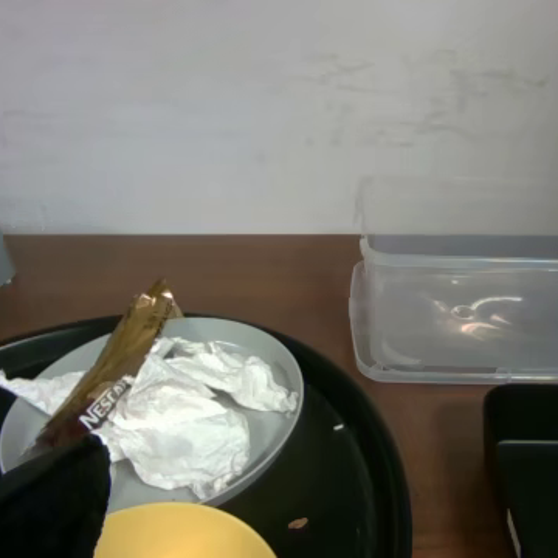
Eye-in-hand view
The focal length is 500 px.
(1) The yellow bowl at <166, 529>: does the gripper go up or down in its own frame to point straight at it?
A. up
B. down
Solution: B
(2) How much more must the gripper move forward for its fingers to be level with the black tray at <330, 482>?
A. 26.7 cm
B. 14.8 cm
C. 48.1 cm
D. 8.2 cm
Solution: B
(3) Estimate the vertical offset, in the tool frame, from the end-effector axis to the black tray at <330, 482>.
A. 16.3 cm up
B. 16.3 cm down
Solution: B
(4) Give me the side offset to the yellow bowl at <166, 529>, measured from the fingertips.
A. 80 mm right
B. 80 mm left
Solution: B
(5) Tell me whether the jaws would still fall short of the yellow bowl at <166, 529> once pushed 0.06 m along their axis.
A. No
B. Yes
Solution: B
